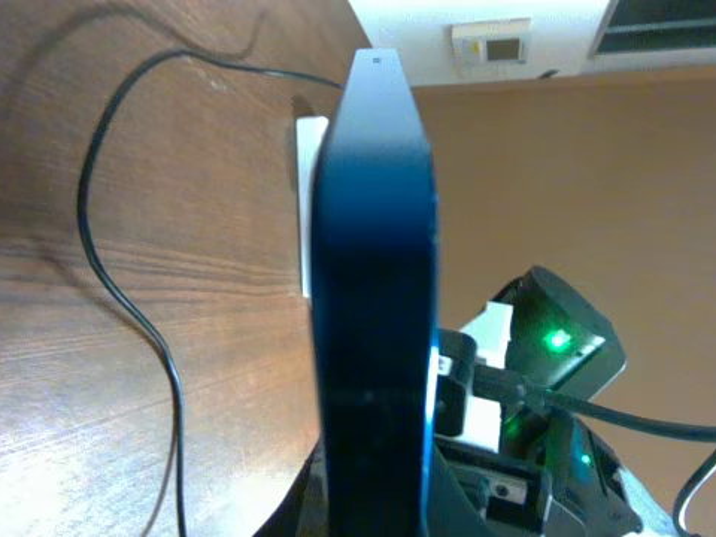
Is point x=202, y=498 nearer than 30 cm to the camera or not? No.
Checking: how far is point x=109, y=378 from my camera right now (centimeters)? It's about 29 cm away.
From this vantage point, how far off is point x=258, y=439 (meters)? Depth: 0.48 m.
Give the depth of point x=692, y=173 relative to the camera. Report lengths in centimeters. The camera is 83 cm from point x=692, y=173.
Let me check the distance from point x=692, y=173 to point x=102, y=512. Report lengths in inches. Roughly 38 in.
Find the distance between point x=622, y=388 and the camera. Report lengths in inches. It's 33 in away.
